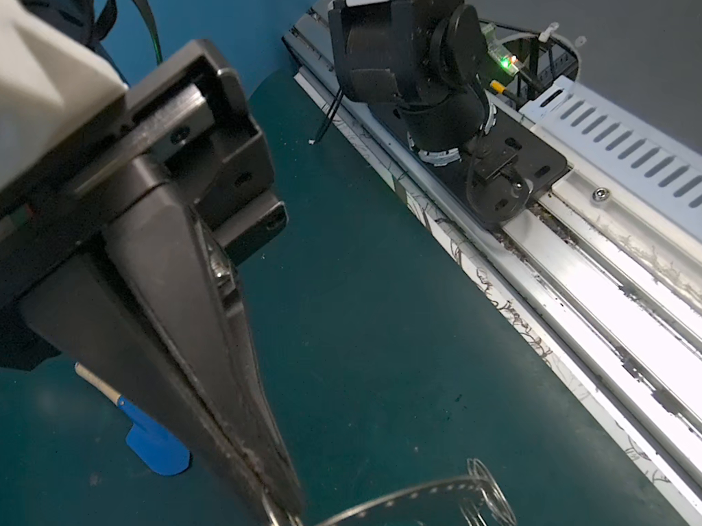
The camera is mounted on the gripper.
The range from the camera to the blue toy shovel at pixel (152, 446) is 43.1 centimeters.
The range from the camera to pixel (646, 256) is 33.6 centimeters.
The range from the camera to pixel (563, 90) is 41.4 centimeters.
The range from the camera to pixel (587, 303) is 34.0 centimeters.
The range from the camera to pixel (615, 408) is 30.9 centimeters.
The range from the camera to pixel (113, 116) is 9.9 centimeters.
